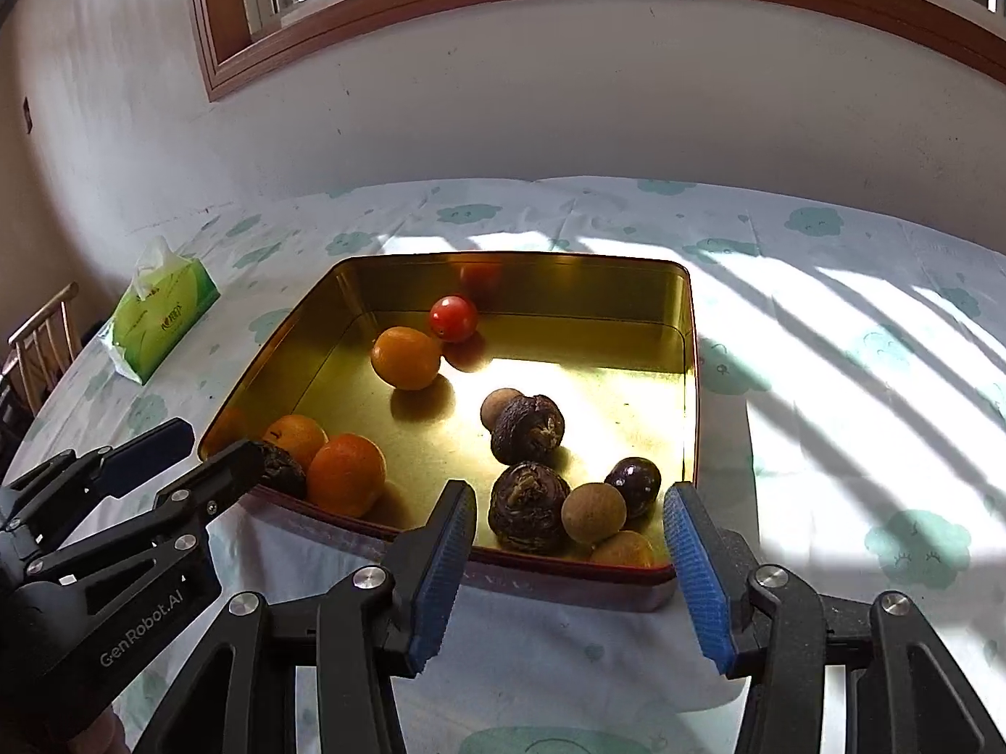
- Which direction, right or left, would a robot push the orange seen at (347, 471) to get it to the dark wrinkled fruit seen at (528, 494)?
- right
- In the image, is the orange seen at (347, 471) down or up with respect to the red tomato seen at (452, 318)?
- down
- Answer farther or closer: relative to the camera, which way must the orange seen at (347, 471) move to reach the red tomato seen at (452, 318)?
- farther
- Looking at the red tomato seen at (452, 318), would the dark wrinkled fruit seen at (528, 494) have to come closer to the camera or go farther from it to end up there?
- farther
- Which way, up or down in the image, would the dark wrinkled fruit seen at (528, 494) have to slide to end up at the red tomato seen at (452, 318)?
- up
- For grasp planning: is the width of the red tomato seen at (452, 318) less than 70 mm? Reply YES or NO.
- YES
